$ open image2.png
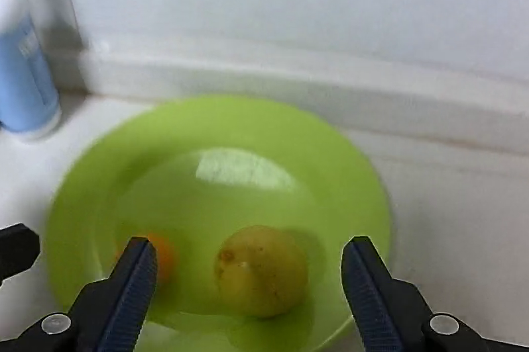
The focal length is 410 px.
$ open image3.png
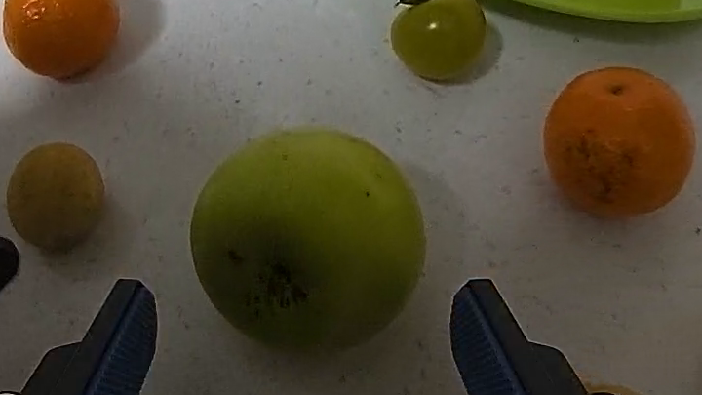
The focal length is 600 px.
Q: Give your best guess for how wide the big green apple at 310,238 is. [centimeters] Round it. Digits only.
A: 5
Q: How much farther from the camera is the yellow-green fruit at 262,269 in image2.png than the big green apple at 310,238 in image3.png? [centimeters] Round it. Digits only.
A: 8
